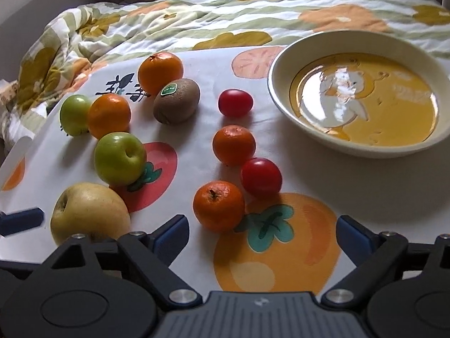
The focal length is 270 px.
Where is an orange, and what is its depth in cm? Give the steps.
Pixel: (234, 143)
Edges: (216, 157), (250, 132)
Apparent size = sqrt((250 - 216)^2 + (157 - 132)^2) = 42 px
Real size: about 3.6 cm
Distance = focal length * real size / apparent size = 270 * 3.6 / 42 = 23.1 cm
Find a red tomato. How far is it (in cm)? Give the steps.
Pixel: (261, 178)
Edges: (240, 177), (282, 177)
Apparent size = 282 - 240 = 42 px
Real size: about 3.2 cm
Distance = focal length * real size / apparent size = 270 * 3.2 / 42 = 20.6 cm
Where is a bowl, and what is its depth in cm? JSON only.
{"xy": [319, 46], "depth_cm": 30.3}
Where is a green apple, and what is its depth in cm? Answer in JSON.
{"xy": [120, 159], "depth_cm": 21.5}
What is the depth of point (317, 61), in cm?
30.5
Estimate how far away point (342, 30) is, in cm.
29.8
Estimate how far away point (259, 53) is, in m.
0.351
